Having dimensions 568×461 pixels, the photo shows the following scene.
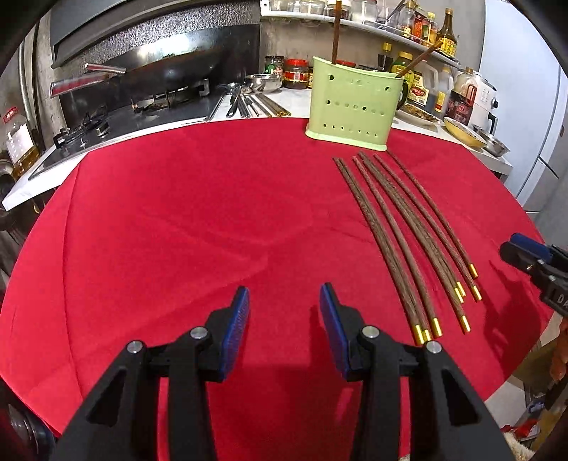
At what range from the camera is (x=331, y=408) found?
0.102 metres

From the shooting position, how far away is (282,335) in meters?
0.134

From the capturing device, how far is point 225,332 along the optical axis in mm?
81

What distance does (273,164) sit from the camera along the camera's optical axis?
26.5cm

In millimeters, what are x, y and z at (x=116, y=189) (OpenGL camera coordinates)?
(-229, 68, -231)

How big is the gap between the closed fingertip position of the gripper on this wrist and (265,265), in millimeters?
43

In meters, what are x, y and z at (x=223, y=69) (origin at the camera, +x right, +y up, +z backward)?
(-0.217, 0.610, -0.589)

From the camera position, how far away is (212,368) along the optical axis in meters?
0.063

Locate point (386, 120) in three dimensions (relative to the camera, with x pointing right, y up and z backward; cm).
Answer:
(16.0, 18.6, -27.8)

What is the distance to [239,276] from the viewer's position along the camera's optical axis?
16.2 cm

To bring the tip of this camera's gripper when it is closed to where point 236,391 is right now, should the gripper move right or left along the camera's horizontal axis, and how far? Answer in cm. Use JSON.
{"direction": "left", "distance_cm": 2.9}

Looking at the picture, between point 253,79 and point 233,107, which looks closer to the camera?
point 233,107

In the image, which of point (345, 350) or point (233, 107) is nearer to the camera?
point (345, 350)

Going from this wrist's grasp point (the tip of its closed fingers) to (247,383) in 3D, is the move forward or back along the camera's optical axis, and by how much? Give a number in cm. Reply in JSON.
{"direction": "back", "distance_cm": 1.9}

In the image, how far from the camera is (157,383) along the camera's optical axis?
0.204 ft

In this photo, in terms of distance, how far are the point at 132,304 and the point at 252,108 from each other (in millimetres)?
463

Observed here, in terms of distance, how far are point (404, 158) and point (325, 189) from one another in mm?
194

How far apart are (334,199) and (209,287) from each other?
152 mm

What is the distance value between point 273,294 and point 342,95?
28.9cm

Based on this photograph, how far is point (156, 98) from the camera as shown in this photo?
1.424 ft

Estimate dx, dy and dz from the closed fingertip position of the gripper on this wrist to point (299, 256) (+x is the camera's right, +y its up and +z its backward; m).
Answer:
(0.013, 0.021, -0.046)

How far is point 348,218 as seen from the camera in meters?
0.207

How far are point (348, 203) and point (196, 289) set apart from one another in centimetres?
16.8

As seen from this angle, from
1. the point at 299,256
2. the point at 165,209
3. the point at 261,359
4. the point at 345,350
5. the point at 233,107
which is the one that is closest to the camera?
the point at 345,350

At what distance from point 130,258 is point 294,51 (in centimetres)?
82.4

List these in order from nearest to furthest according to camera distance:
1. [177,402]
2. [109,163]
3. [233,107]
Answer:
[177,402], [109,163], [233,107]

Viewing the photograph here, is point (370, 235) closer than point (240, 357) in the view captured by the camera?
No
